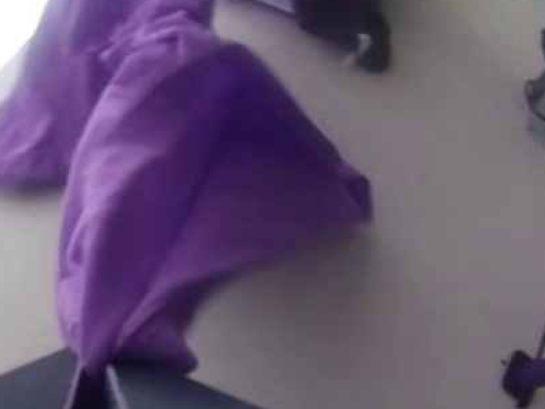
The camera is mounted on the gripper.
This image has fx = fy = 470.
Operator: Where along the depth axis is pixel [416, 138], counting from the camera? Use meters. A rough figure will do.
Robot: about 0.54 m
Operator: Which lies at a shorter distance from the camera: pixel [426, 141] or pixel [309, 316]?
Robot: pixel [309, 316]
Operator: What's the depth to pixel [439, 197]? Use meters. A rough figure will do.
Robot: about 0.52 m
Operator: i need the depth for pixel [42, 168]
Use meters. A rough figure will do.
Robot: about 0.46 m
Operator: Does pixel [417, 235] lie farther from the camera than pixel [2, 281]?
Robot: yes
